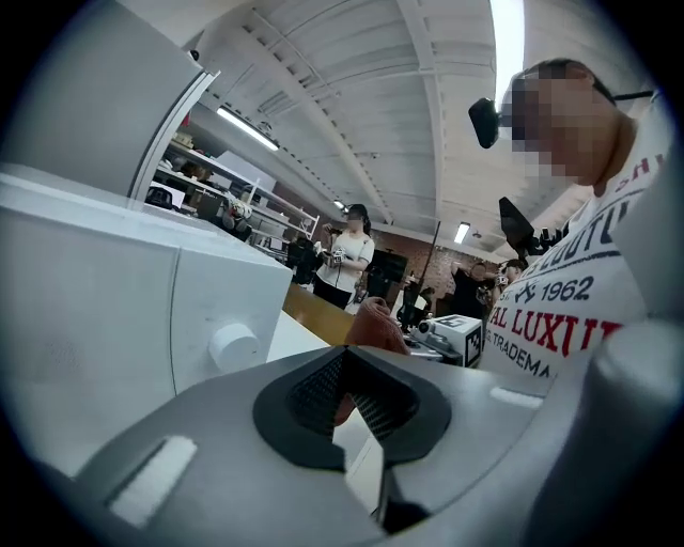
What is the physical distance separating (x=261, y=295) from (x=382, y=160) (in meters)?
3.227

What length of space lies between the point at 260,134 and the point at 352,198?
9.915 ft

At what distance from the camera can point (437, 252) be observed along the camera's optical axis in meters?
4.380

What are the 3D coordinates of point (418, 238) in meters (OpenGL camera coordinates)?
(2.229, 0.899, -4.515)

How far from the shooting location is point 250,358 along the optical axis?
0.130m

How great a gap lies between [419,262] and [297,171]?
13.600 feet

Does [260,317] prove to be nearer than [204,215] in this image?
Yes

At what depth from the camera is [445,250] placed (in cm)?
429.7

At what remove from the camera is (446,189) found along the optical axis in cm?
255.1

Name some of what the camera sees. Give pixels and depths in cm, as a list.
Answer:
- cloth (374,324): 14.7 cm
- knob (234,345): 11.0 cm

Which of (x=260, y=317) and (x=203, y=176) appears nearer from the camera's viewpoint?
(x=260, y=317)

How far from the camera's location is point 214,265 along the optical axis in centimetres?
9.4

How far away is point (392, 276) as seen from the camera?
451.8 cm

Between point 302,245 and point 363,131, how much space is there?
7.096 ft

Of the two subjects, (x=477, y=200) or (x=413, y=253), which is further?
(x=413, y=253)

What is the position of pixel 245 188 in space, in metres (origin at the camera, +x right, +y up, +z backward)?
(-2.105, 1.726, -2.940)

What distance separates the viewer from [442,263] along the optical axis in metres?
4.276

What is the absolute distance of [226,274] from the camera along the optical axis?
0.339ft
